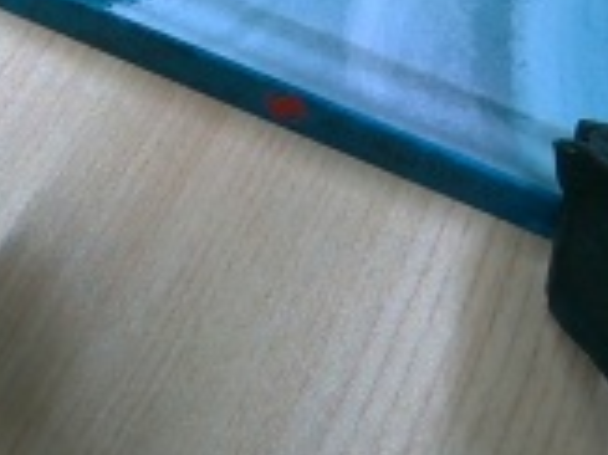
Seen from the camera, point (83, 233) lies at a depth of 101 millimeters.
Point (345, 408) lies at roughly 97 millimeters from the camera.
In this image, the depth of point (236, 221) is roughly 103 millimeters.
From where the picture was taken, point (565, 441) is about 93 millimeters away.
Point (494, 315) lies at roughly 95 millimeters from the camera.
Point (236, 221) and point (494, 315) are 33 millimeters apart.
